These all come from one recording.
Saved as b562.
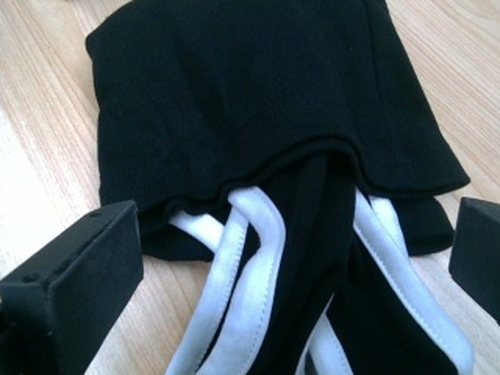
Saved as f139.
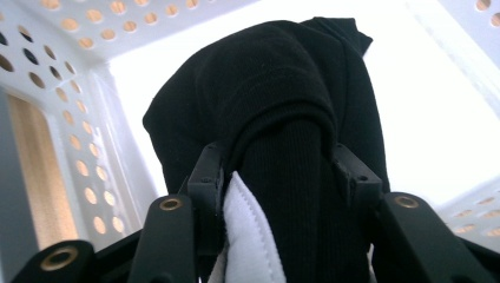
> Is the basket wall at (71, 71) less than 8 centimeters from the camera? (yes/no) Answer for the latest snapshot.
No.
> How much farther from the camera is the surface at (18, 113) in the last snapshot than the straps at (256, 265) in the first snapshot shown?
8.5 centimeters.
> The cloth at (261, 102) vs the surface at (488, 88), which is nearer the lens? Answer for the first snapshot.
The cloth at (261, 102).
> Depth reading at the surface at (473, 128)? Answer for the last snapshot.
17.5 centimeters.
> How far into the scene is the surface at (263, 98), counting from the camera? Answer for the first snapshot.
11.9 centimeters.
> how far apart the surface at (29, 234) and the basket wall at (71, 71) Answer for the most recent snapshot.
11.6 centimeters.
